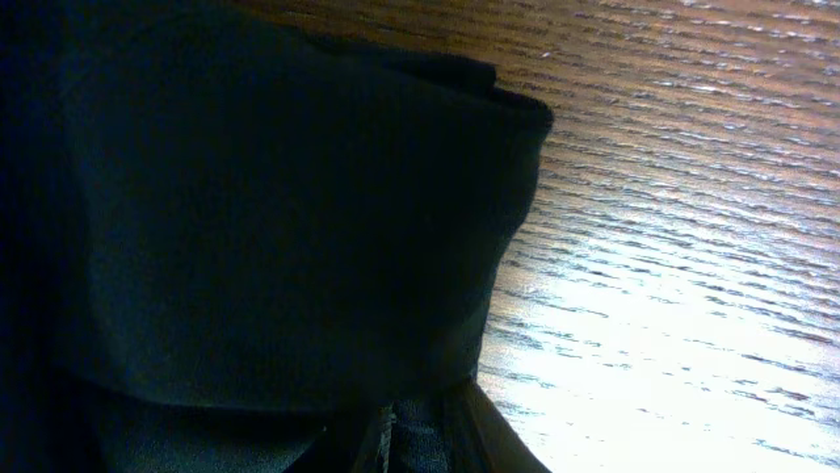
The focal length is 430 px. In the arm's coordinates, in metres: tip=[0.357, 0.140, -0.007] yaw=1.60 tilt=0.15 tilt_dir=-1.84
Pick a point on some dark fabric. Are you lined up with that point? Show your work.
Dark fabric: pixel (269, 179)
Spot straight below the gripper: (415, 391)
Error right in the image ≈ -0.029 m
Error up in the image ≈ 0.048 m
Image right, in the arm's axes = (cos(yaw), sin(yaw)) = (cos(1.60), sin(1.60)) = (-0.029, 1.000)
Image up, in the arm's axes = (-sin(yaw), cos(yaw)) = (-1.000, -0.029)
Move = error right × image right + error up × image up = -0.029 × (-0.029, 1.000) + 0.048 × (-1.000, -0.029) = (-0.047, -0.030) m
Target = tip + move = (0.357, 0.140) + (-0.047, -0.030) = (0.310, 0.110) m
Length of the move = √((-0.047)² + (-0.030)²) = 0.056 m
Lined up (within 0.02 m)? 0.056 ≥ 0.02, so no
